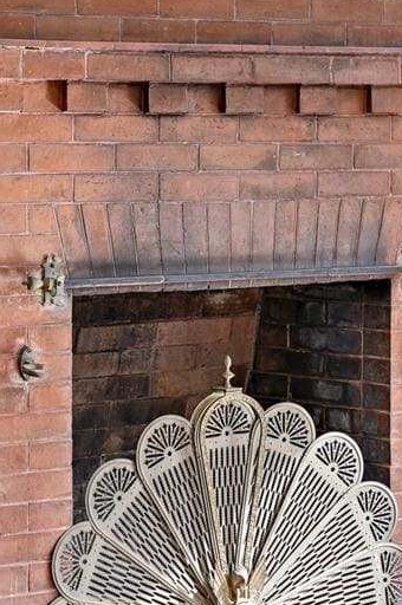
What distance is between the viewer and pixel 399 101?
7709 millimetres

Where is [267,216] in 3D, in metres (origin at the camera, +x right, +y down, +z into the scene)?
(0.20, -0.25, 7.51)

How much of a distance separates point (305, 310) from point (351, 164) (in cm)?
75

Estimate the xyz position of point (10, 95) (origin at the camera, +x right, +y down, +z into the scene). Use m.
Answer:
(-0.51, -0.56, 6.80)

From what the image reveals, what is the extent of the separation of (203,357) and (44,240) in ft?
4.57

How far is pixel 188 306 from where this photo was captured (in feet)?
26.5

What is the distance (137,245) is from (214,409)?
1.89 feet

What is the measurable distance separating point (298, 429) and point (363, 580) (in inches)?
22.1

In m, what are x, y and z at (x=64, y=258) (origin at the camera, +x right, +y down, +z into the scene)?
(-0.38, -0.12, 7.02)

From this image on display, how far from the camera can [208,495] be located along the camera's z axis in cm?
746

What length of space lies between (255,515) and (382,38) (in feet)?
5.05

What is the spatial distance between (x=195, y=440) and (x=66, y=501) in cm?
47

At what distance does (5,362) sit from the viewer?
6932 mm

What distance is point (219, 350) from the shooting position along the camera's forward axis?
8302mm

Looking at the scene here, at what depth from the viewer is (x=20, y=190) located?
6.89 meters

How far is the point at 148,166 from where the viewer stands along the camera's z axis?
7.18 metres

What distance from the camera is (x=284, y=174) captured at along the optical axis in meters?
7.53

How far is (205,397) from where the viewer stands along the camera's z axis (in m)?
8.04
